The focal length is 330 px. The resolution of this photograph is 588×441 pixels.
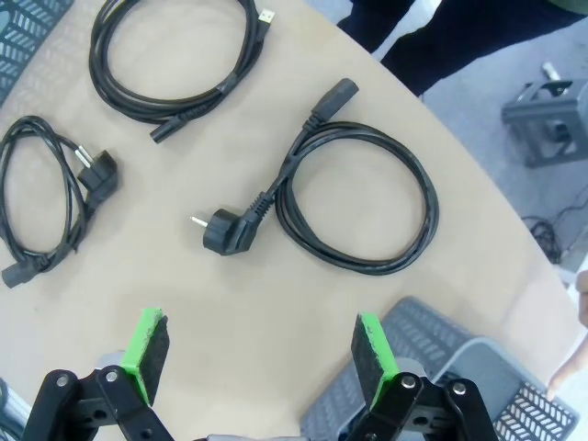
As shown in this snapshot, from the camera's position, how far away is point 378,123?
0.31 metres

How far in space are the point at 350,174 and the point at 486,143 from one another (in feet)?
3.67

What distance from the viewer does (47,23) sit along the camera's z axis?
0.830ft

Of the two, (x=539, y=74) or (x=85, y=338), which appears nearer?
(x=85, y=338)

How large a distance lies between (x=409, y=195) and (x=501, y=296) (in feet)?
0.61

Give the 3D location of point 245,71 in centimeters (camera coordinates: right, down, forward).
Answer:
(-4.6, -14.3, 28.1)

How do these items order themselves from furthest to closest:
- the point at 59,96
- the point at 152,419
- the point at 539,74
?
1. the point at 539,74
2. the point at 59,96
3. the point at 152,419

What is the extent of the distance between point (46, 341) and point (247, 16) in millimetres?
424

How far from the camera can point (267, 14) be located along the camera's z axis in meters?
0.28

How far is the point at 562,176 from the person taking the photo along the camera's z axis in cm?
118.7

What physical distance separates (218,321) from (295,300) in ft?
0.26

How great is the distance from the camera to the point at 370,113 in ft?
1.01

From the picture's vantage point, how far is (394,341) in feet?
0.97

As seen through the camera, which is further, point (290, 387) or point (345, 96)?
point (290, 387)

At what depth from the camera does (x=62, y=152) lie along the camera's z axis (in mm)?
270

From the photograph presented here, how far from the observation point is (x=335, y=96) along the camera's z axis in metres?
0.29

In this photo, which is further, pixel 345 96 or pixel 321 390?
pixel 321 390

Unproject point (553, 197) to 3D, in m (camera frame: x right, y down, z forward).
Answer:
(1.176, -0.131, 1.197)

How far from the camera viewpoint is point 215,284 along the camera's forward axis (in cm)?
30.9

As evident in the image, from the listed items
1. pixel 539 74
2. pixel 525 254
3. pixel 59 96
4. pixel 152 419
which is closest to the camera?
pixel 152 419

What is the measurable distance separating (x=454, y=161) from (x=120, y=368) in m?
0.35

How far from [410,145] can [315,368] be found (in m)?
0.25

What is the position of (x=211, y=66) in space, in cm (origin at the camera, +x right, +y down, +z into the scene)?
(-8.1, -15.5, 29.0)
